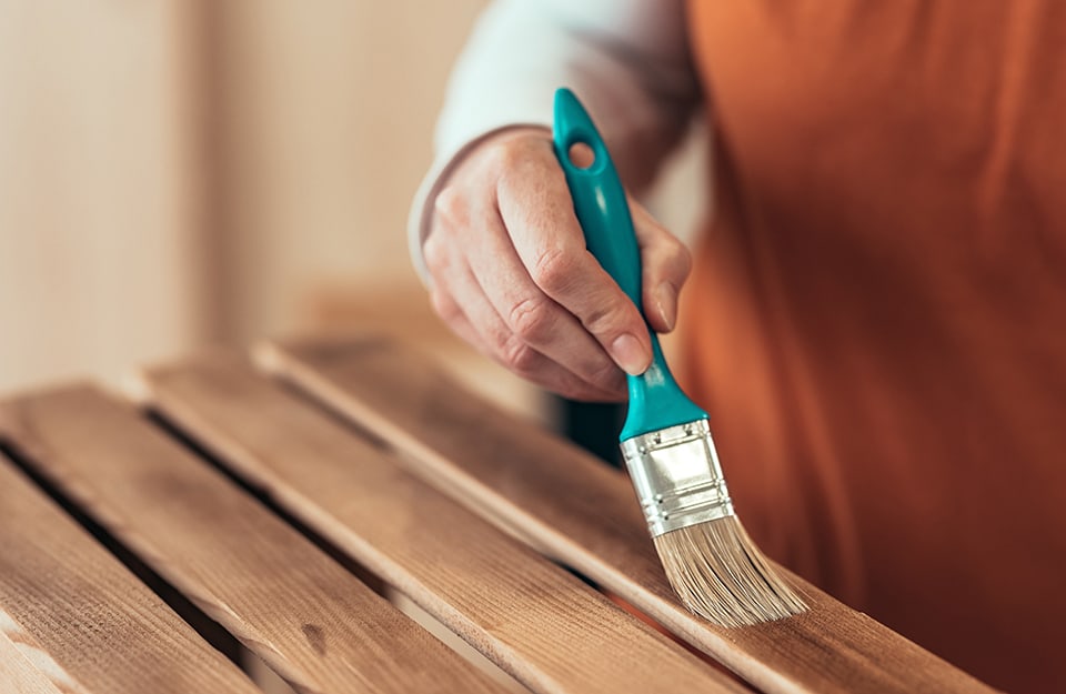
1. How much length does the paintbrush have?
About 20.1 cm.
2. Checking: how far is the teal brush handle from my camera right now?
About 73.0 cm from the camera.
3. real length of the teal brush handle?
It's 13.1 cm long.
4. Find the distance between the paintbrush and the camera.
Looks like 71.2 cm.
